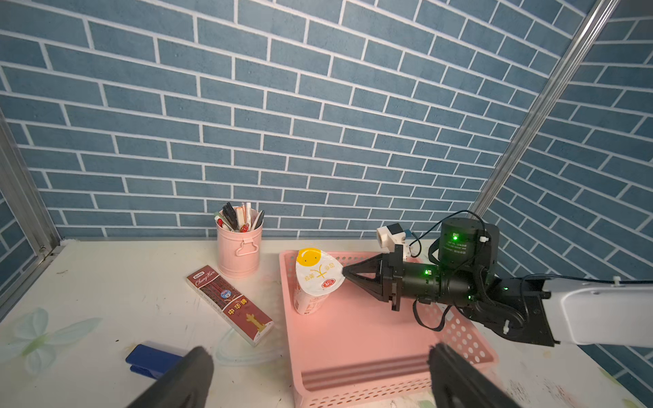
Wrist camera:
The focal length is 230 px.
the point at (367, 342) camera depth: 0.430 meters
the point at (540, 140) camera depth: 0.651 meters
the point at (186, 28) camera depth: 0.387 meters
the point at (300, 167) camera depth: 0.571 meters
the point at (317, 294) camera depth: 0.365 meters
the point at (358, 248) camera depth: 0.677 meters
